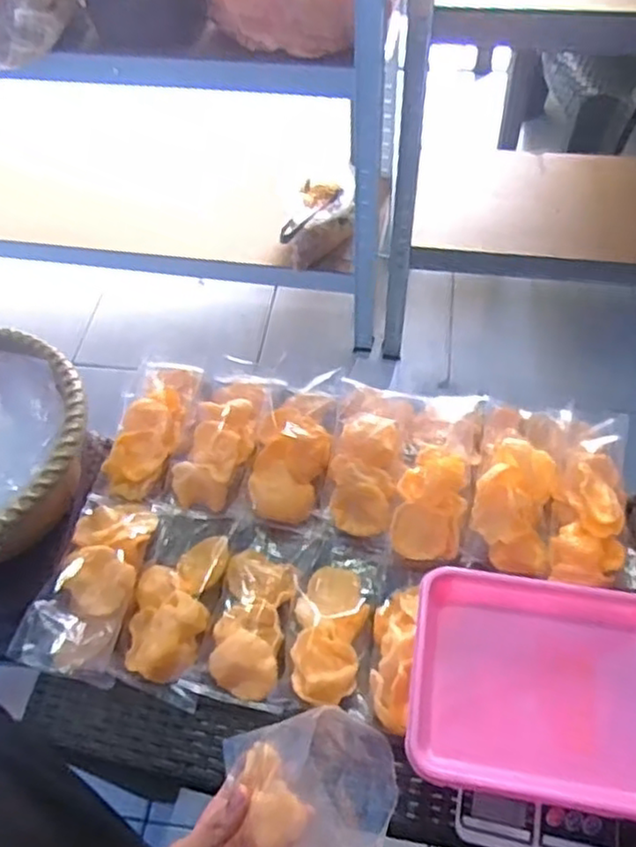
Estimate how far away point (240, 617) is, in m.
0.660
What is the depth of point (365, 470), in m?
0.723
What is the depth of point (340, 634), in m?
0.648
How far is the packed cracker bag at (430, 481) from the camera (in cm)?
73.5
